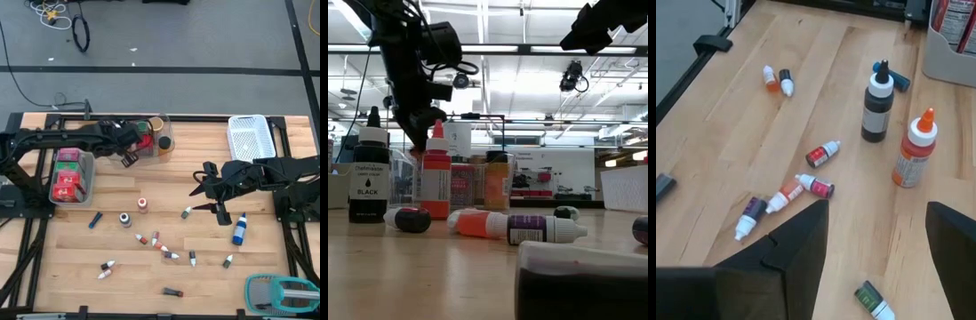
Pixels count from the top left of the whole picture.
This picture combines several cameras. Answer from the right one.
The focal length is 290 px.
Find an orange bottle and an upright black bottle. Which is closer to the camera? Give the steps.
Orange bottle: pixel (915, 153), depth ≈ 29.8 cm
Upright black bottle: pixel (877, 105), depth ≈ 33.5 cm
Compare the depths: 29.8 < 33.5
Closer to the camera: orange bottle
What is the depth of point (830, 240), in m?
0.316
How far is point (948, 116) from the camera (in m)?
0.427
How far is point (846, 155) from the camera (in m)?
0.379
